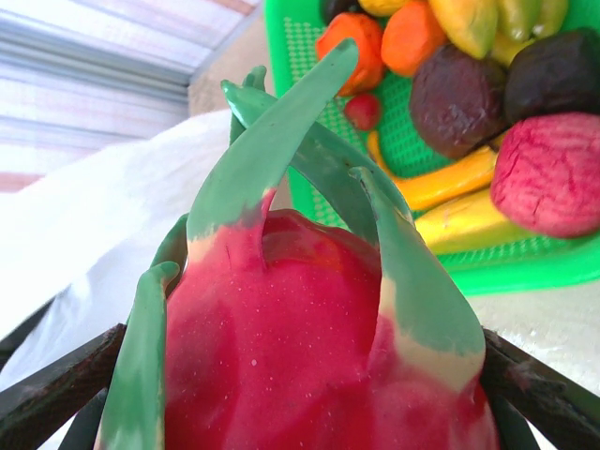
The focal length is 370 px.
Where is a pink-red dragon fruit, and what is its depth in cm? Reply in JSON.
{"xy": [317, 337], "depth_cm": 7.4}
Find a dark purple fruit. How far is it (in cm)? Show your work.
Pixel: (457, 96)
Edges: (431, 56), (485, 139)
Apparent size = √((485 - 431)² + (139 - 56)²) = 99 px
True size ≈ 7.3 cm
Distance from the camera = focal length × true size / apparent size = 370 × 7.3 / 99 = 27.3 cm
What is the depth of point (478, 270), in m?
0.223
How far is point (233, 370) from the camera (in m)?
0.071
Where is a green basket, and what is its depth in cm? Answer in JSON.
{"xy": [536, 262], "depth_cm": 19.9}
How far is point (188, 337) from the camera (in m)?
0.077
